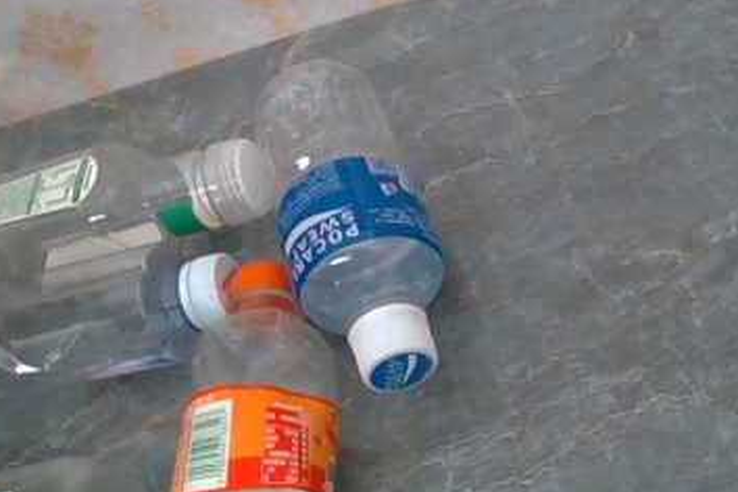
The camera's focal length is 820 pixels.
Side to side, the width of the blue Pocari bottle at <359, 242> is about 5.9cm.
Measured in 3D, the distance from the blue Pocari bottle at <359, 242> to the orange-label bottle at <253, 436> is 8.1cm.
